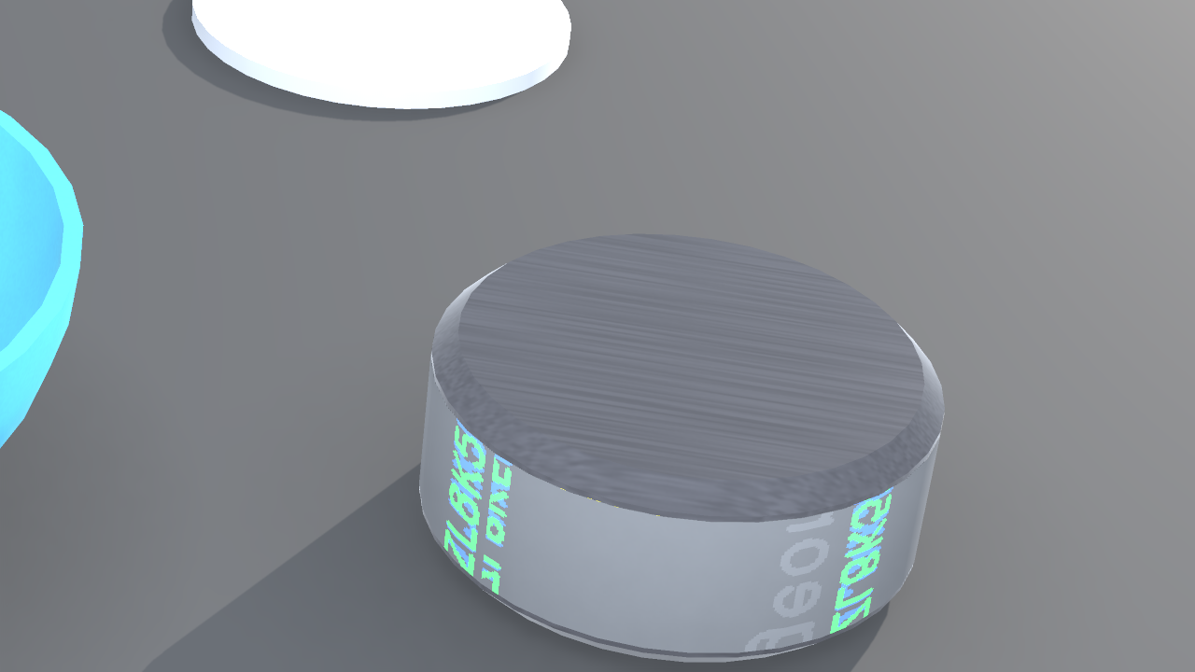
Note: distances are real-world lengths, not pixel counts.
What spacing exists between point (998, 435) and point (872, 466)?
0.08 metres

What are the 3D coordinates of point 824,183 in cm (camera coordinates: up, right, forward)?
(3.3, 4.8, 58.3)

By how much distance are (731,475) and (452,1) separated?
0.798ft

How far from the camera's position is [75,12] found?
2.017ft

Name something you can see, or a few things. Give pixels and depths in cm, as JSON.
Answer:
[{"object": "can", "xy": [678, 446], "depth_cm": 42.3}]

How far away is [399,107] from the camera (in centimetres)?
59.1

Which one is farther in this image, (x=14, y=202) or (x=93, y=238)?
(x=93, y=238)

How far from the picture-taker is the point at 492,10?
63.1 centimetres

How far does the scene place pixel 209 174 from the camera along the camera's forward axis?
0.56m

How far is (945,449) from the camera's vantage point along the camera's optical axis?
19.54 inches

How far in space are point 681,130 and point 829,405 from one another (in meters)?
0.17

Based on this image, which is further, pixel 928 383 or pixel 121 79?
pixel 121 79

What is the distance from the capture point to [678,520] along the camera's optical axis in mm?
415

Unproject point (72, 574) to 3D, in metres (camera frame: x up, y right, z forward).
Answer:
(-0.038, -0.084, 0.436)

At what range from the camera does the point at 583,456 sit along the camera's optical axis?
1.371ft

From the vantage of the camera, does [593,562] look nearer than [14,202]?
Yes

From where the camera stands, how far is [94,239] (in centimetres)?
52.8

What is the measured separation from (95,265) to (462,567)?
0.393ft
